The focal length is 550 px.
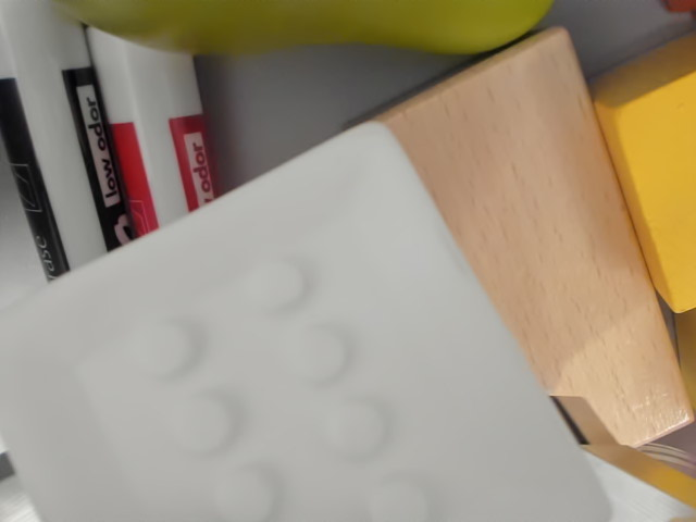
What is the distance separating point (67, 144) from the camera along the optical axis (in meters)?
0.099

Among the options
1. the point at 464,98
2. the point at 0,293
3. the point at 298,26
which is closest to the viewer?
the point at 298,26

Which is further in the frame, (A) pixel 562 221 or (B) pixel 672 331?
(B) pixel 672 331

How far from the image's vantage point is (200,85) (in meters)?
0.120

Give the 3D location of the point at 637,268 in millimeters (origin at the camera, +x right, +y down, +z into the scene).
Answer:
(56, 1, 110)

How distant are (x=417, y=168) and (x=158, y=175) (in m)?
0.050

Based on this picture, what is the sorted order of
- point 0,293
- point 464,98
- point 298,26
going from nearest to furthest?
point 298,26, point 464,98, point 0,293

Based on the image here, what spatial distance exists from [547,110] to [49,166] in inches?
3.54

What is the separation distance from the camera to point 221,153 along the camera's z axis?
124mm

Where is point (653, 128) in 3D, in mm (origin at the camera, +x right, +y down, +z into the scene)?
(49, -22, 92)

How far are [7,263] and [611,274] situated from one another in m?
0.125

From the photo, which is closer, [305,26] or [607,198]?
[305,26]

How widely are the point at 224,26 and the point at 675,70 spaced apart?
0.248 feet

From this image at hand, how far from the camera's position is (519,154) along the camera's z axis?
0.102 metres

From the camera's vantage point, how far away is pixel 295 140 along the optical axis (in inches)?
4.88

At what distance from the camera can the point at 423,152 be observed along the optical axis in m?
0.102

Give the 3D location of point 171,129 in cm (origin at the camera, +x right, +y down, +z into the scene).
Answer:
(-3.6, -2.6, 10.6)

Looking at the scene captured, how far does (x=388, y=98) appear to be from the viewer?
121mm

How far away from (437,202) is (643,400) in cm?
6.4

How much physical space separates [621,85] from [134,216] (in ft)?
0.315

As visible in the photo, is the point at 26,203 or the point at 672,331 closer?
the point at 26,203

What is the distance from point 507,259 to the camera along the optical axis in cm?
10.9

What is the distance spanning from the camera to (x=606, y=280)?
0.110 m
